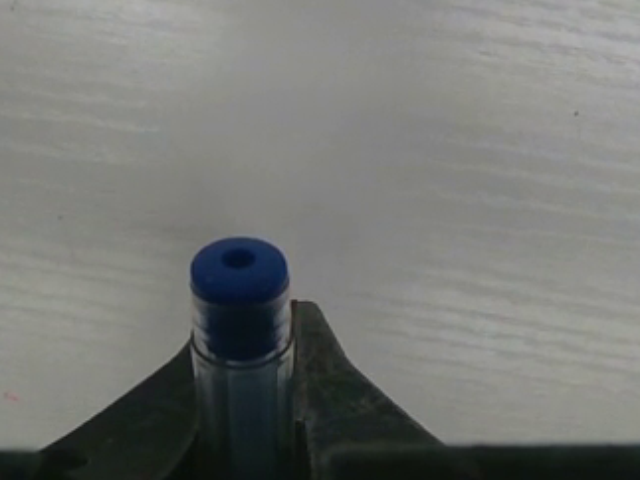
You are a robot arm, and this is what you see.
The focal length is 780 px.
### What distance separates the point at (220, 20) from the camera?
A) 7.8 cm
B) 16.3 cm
B) 16.3 cm

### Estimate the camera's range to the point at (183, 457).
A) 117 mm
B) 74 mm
B) 74 mm

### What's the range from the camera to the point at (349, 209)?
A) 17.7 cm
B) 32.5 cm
A) 17.7 cm

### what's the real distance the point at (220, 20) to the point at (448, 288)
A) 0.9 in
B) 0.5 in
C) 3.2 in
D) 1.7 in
C) 3.2 in

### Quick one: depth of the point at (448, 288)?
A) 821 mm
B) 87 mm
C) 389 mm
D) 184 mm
D) 184 mm

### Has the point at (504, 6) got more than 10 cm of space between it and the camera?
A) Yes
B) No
A) Yes

